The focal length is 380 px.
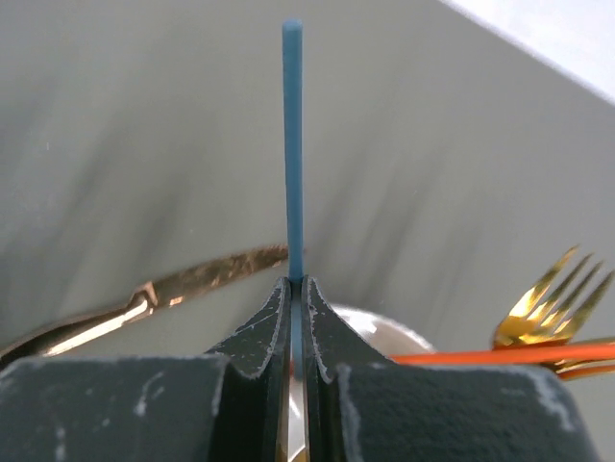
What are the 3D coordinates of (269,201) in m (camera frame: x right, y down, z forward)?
(-0.027, -0.023, 0.272)

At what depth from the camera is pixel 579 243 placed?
1.027 feet

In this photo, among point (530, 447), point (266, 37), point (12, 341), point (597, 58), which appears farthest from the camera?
point (597, 58)

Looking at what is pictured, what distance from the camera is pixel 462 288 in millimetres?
291

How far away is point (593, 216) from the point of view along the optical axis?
0.32m

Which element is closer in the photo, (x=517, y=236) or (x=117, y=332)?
(x=117, y=332)

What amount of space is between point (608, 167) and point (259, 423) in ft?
1.29

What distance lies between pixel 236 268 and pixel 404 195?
0.451 feet

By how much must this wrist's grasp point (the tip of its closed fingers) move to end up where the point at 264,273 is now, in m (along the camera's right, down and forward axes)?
(-0.026, 0.008, 0.118)

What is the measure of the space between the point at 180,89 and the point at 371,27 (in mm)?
159

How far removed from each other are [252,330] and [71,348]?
0.21 m

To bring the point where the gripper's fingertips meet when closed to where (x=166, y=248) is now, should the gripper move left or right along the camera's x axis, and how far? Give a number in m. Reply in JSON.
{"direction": "left", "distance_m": 0.093}

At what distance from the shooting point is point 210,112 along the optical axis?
27.2 centimetres

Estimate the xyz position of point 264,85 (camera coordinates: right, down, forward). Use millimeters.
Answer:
(-32, -111, 281)

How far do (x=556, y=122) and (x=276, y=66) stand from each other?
24.4 centimetres

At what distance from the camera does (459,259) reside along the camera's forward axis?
0.961 ft

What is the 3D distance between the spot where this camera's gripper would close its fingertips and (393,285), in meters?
0.15

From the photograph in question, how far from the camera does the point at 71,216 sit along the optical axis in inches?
9.80

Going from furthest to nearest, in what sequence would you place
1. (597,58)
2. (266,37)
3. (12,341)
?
(597,58)
(266,37)
(12,341)

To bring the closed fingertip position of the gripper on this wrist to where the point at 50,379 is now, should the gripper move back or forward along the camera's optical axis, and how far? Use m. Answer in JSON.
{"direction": "back", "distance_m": 0.117}

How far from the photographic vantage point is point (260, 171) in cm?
27.4

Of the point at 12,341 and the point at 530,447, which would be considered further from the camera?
the point at 12,341

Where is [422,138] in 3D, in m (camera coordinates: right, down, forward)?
(0.091, -0.076, 0.298)

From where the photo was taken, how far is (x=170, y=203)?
10.26 inches

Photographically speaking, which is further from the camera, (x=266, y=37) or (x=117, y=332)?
(x=266, y=37)

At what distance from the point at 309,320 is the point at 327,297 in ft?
0.58

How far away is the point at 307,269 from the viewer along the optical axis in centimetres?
27.2
